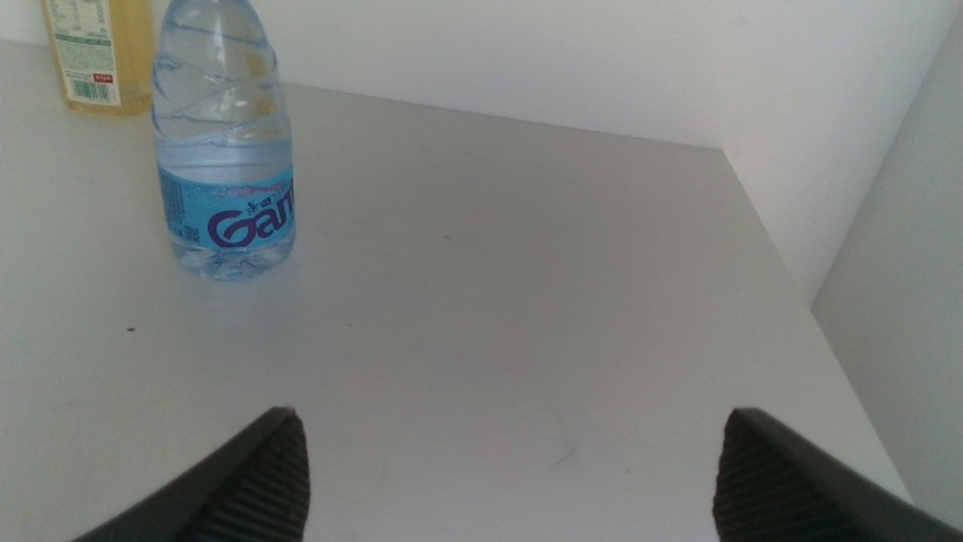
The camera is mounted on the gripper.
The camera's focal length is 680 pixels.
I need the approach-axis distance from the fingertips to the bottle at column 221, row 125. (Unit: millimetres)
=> about 220 millimetres
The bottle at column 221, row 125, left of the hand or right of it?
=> left
